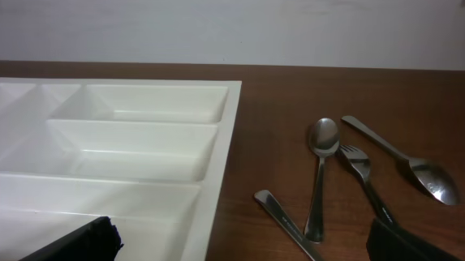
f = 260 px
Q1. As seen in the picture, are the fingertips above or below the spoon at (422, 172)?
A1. The fingertips appear below the spoon at (422, 172) in the picture.

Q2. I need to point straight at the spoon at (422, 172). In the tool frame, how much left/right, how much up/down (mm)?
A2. In the gripper's frame, pointing the fingers straight at the spoon at (422, 172) calls for a shift of 226 millimeters to the right and 107 millimeters down.

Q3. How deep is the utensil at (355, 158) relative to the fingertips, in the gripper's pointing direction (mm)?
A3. 243 millimeters from the fingertips.

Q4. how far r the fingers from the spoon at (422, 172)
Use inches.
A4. Around 12.8 inches, I'd say.

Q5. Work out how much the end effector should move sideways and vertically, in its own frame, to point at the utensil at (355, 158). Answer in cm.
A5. Move the gripper 15.5 centimeters to the right and 10.8 centimeters down.

